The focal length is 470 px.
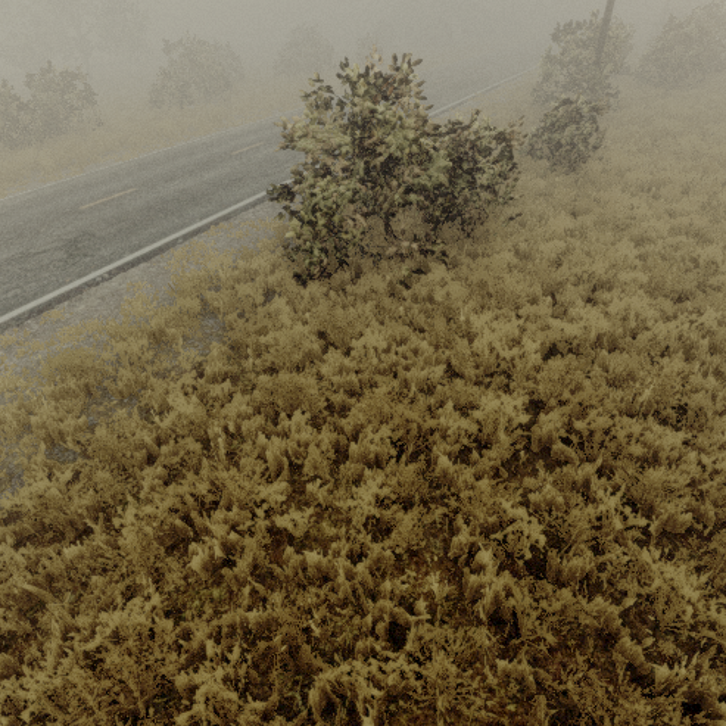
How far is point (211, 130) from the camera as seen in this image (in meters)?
20.3

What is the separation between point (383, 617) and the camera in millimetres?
4253

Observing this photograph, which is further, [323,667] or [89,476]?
[89,476]

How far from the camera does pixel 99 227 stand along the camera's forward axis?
1088 cm

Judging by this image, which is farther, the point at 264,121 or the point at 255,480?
the point at 264,121

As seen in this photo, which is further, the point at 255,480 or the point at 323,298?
the point at 323,298

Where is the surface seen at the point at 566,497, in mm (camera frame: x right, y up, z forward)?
(2083, -1360, 5048)

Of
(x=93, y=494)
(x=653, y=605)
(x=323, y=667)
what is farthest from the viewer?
(x=93, y=494)

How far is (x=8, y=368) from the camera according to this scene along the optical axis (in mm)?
7006

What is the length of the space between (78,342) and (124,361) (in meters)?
1.69

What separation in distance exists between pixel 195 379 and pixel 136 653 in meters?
3.75

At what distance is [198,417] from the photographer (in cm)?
573

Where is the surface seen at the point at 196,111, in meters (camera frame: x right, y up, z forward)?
(-8.94, 13.53, 24.01)

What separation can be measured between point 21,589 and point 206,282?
5667mm

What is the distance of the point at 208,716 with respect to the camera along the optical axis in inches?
138

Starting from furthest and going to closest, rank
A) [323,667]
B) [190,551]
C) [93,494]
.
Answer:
[93,494] > [190,551] > [323,667]

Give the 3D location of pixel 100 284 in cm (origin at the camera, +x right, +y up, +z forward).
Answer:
(-516, 155, 900)

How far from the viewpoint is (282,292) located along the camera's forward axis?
816cm

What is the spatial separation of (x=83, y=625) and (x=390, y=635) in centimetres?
257

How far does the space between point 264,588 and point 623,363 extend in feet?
16.7

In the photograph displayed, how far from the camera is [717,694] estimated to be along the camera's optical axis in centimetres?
354

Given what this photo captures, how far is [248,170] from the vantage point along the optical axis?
1429 centimetres
